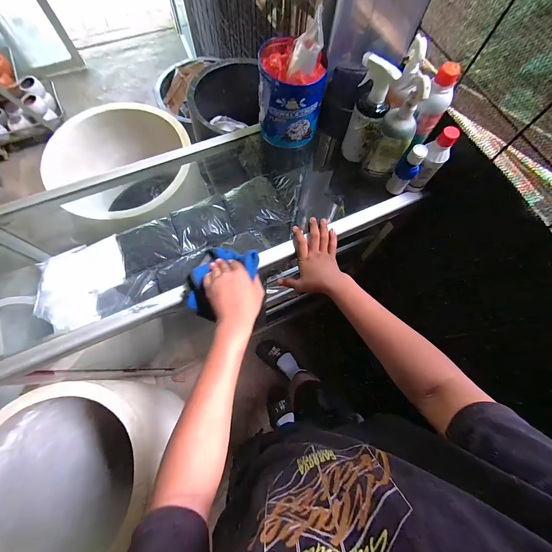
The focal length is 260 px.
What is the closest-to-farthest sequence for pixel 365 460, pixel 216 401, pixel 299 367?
pixel 365 460, pixel 216 401, pixel 299 367

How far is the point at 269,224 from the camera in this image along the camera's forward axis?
0.795 metres

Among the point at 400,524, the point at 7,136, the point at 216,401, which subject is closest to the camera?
the point at 400,524

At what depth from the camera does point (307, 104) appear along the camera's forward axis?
54.9 cm

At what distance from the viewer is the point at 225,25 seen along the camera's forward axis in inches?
56.57

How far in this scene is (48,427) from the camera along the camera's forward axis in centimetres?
72.9

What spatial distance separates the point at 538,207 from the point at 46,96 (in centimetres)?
269.5

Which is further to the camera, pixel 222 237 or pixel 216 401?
pixel 222 237

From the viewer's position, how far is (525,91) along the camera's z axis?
398mm

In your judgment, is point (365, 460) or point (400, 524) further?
point (365, 460)

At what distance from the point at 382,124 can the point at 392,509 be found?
1.947 ft

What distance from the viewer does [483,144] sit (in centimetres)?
47.5

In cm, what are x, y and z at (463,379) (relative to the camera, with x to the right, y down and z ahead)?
(24.7, 13.5, 33.7)

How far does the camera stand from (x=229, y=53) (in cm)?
152.5

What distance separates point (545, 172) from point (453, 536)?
1.703 feet

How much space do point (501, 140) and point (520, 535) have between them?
54.2cm

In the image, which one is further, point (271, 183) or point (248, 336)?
point (271, 183)

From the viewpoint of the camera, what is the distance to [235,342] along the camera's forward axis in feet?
1.359

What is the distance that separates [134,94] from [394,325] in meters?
2.752

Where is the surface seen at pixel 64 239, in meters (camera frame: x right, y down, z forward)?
(-0.632, -0.108, 0.764)

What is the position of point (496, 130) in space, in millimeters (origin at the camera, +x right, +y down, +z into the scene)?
(386, -255, 449)

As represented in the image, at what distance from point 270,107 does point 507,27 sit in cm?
41.1

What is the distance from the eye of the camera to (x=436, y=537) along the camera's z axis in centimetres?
19.4
